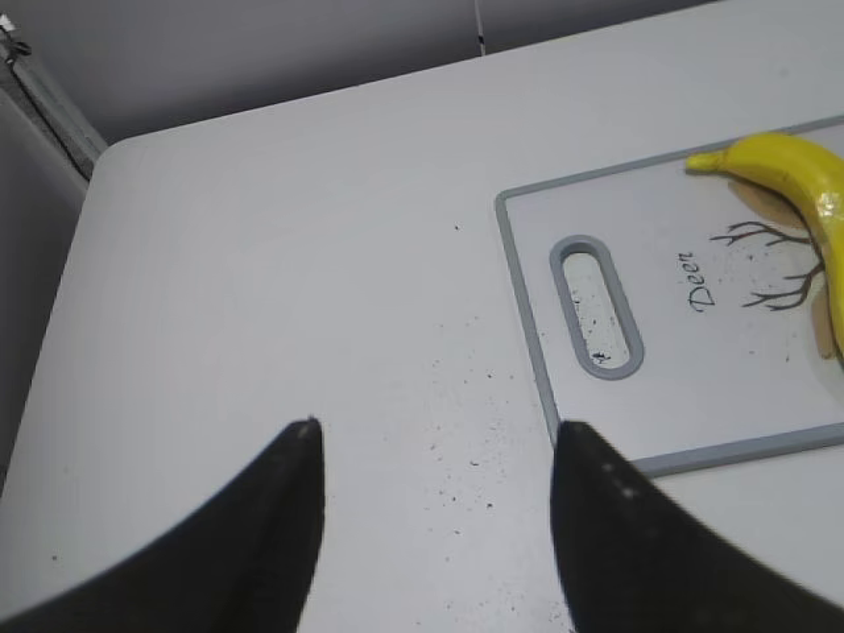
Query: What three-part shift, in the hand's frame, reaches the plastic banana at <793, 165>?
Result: Should be 0.226m to the right, 0.006m up and 0.314m forward.
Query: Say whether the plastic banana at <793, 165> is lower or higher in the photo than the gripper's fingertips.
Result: In the photo, the plastic banana at <793, 165> appears higher than the gripper's fingertips.
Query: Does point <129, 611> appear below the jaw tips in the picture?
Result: Yes.
